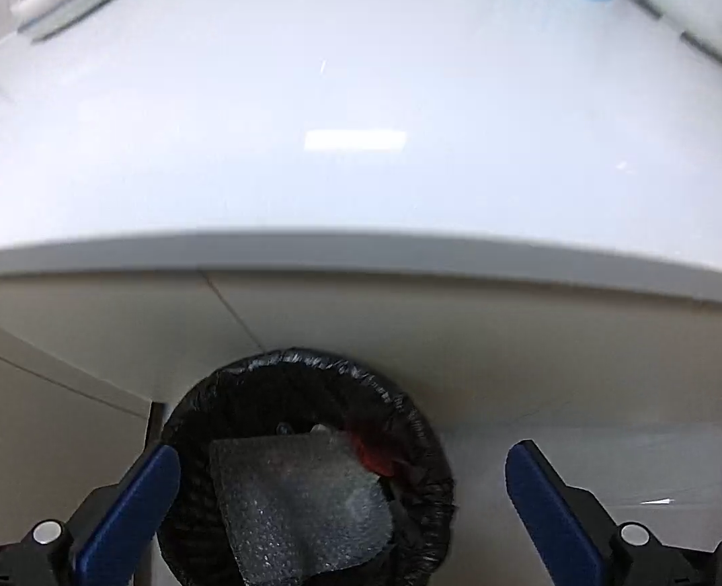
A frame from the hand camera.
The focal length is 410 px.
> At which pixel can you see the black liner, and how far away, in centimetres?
column 423, row 431, 35cm
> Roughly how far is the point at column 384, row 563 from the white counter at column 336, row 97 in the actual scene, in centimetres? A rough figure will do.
41
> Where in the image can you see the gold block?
No gold block in this image.
